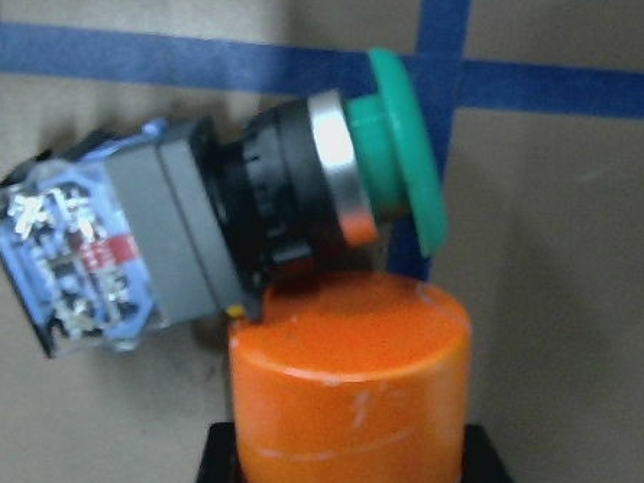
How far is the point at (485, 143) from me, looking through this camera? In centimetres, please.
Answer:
It's 14.4 centimetres away.
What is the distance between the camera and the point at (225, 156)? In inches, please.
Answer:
Close to 4.6 inches.
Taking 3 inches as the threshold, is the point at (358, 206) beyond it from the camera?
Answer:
yes
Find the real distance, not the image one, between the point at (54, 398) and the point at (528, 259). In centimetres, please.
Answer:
That's roughly 11.5 centimetres.
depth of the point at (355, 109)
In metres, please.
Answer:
Maybe 0.114 metres.
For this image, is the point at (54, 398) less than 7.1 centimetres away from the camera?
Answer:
no
